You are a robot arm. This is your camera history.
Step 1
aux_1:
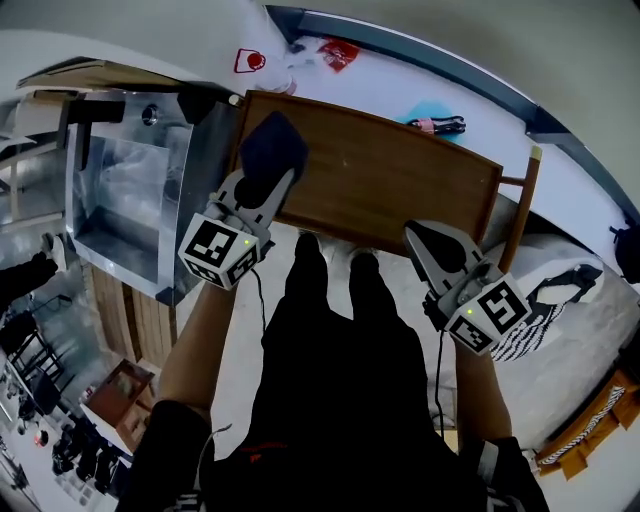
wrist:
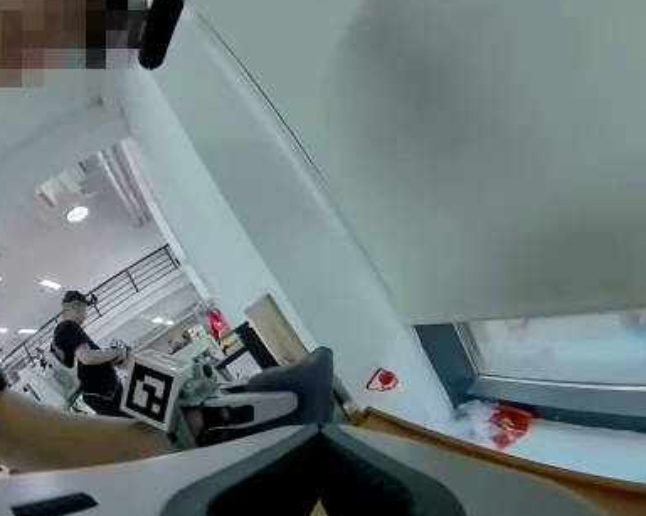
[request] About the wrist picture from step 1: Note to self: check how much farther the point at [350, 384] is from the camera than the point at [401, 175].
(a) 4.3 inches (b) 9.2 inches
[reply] a
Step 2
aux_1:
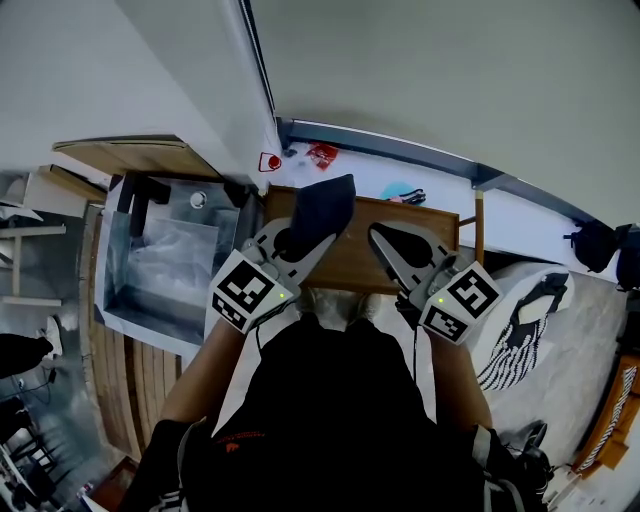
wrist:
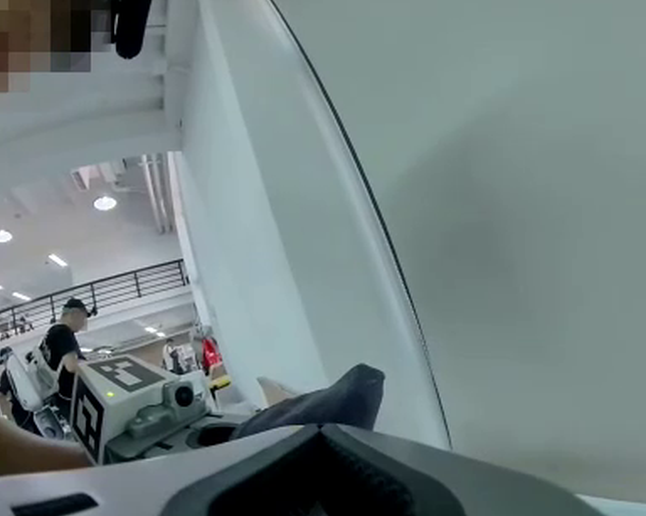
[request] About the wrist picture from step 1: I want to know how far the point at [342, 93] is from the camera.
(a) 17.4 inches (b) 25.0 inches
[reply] a
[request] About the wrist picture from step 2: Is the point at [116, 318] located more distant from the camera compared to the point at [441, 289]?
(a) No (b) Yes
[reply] b
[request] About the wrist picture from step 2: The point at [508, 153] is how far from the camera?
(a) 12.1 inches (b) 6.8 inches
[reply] a
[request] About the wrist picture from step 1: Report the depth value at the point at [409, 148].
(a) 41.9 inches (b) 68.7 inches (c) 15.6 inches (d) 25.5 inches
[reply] c
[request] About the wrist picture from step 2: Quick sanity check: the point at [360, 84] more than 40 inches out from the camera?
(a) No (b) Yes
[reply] a
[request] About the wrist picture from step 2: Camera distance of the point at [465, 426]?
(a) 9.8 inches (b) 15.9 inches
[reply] b
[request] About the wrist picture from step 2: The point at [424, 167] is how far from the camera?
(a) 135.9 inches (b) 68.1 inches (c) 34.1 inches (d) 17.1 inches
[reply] d
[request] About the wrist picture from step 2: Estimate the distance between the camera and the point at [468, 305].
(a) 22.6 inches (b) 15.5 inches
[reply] b
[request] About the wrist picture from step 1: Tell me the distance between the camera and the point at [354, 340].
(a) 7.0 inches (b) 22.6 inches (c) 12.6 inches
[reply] b
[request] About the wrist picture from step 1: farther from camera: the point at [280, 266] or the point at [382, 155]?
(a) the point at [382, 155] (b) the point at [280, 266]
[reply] b
